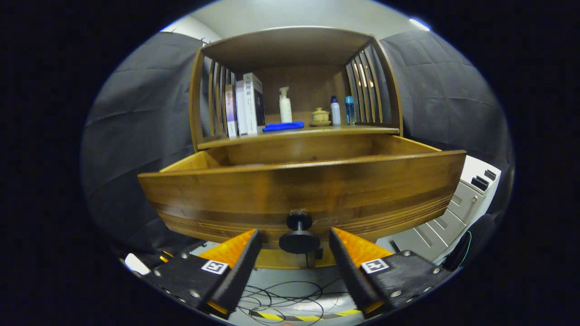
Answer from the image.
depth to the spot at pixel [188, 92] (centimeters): 72.0
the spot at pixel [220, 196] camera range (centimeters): 15.4
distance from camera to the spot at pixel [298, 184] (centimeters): 14.3
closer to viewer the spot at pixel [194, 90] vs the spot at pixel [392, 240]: spot at pixel [194, 90]
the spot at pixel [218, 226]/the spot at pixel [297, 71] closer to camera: spot at pixel [218, 226]
